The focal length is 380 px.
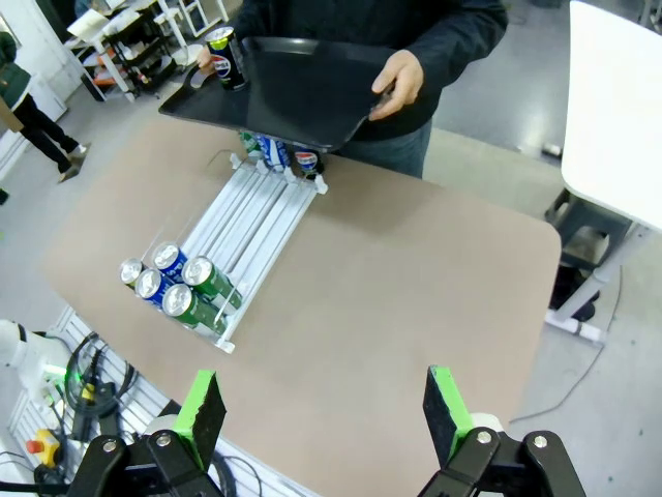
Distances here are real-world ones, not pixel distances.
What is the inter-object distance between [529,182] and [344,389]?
58.72 inches

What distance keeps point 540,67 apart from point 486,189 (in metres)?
1.072

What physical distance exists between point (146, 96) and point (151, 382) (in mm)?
2619

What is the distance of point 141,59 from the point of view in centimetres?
236.2

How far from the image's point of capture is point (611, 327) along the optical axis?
3.843 ft

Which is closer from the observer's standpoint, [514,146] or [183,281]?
[183,281]

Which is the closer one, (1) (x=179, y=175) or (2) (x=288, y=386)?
(2) (x=288, y=386)

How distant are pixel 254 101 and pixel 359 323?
408mm

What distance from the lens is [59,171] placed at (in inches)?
93.65

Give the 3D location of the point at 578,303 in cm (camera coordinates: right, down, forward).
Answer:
(84.1, 14.4, 105.4)

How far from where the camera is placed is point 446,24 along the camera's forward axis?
0.493m

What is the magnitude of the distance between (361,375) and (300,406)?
0.117 m

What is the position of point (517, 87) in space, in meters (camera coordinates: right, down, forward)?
(1.134, -1.019, 1.867)

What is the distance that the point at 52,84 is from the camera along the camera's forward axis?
286.4 cm

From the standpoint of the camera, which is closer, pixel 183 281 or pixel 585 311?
pixel 183 281

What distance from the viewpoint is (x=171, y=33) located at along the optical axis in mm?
2650

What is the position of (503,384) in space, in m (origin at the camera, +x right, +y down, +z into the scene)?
(0.264, 0.184, 0.498)

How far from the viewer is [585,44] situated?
2.356 ft

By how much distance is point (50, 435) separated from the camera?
0.640 m

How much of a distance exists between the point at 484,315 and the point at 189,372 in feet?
1.719

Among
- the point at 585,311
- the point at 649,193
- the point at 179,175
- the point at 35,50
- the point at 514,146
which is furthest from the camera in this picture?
the point at 35,50

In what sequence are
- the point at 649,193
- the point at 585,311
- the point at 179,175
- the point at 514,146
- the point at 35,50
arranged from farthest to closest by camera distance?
the point at 35,50 → the point at 514,146 → the point at 585,311 → the point at 179,175 → the point at 649,193

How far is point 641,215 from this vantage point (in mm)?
516
